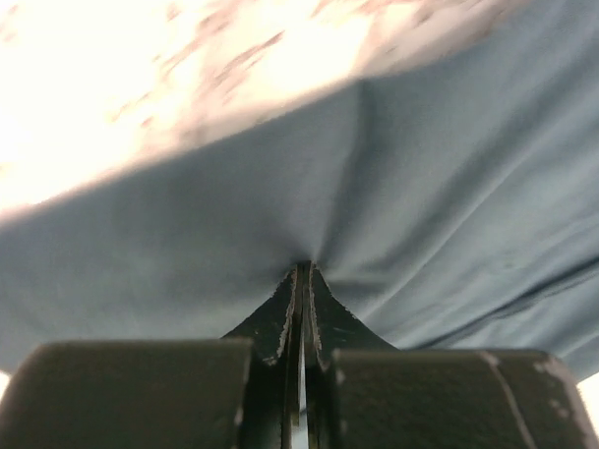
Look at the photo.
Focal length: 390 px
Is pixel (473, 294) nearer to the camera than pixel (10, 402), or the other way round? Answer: pixel (10, 402)
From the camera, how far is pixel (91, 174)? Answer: 11.5 centimetres
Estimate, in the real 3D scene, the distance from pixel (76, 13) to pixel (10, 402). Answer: 9.8 centimetres
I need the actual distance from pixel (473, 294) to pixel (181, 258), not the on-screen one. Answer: 14.5 centimetres
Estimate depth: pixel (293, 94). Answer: 12.0 centimetres
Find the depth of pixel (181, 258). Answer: 13.8 centimetres
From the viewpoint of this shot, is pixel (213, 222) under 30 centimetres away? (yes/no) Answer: yes
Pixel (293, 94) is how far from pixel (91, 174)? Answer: 6.5 centimetres
